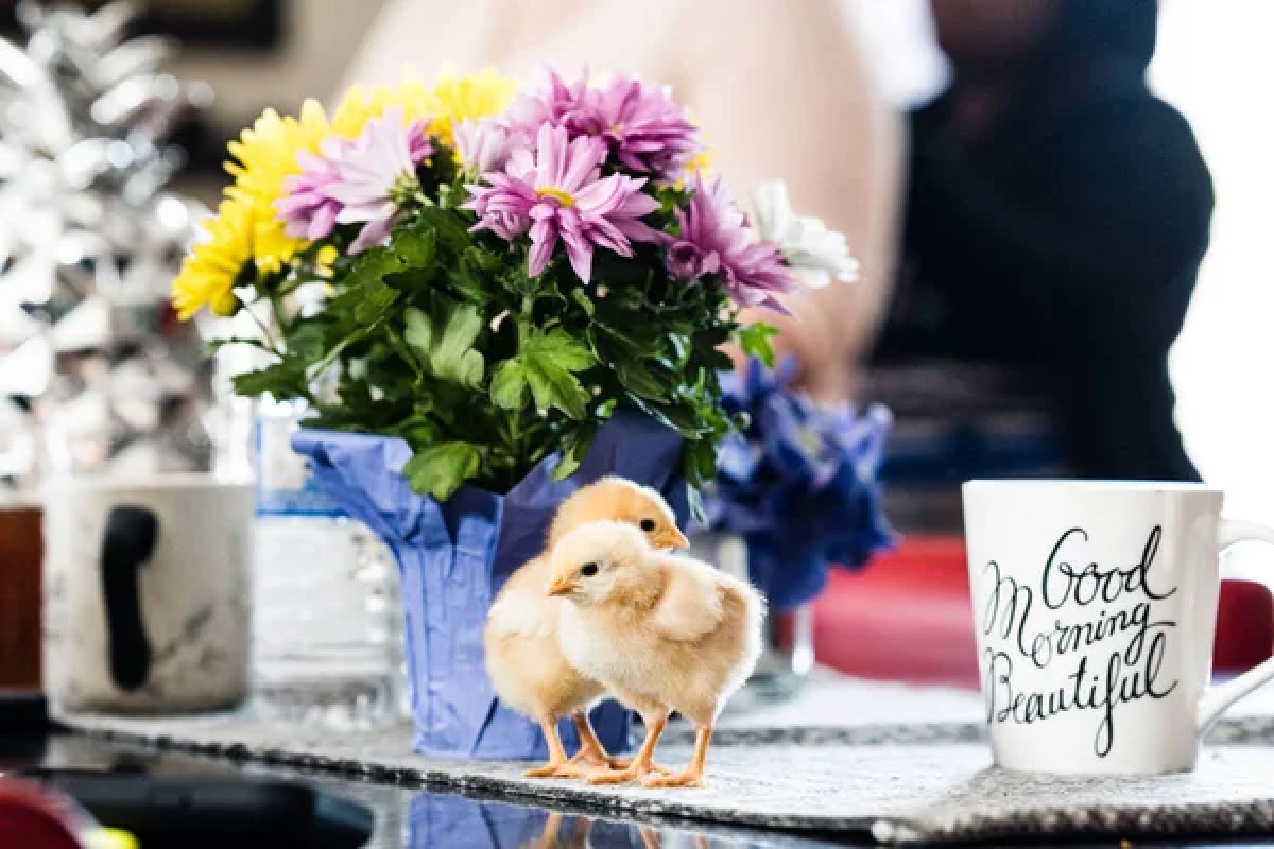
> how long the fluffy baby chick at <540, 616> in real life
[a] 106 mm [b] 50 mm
a
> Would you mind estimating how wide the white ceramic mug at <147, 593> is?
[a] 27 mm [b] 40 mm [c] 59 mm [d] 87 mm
d
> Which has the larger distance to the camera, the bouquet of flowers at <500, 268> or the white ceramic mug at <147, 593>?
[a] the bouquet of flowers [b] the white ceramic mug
b
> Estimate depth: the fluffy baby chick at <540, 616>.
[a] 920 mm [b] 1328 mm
a
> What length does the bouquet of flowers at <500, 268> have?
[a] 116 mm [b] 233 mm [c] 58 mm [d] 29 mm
b
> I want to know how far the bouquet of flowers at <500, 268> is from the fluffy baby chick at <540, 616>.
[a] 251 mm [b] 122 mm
b
